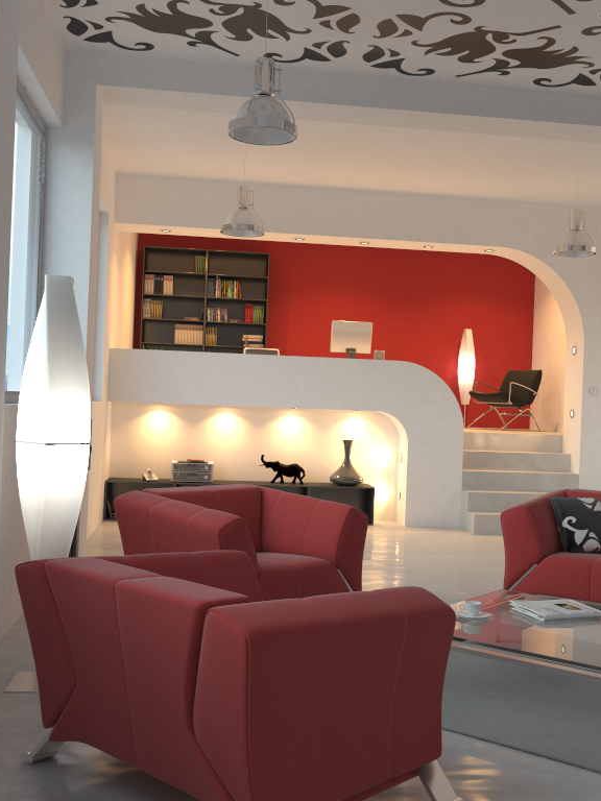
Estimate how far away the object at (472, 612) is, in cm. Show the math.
Endpoints: (455, 616), (491, 614)
True size ≈ 16.7 cm
Apparent size = sqrt((491 - 455)^2 + (616 - 614)^2) = 36 px
Focal length ≈ 930 px
Distance = focal length * true size / apparent size = 930 * 16.7 / 36 = 431.4 cm
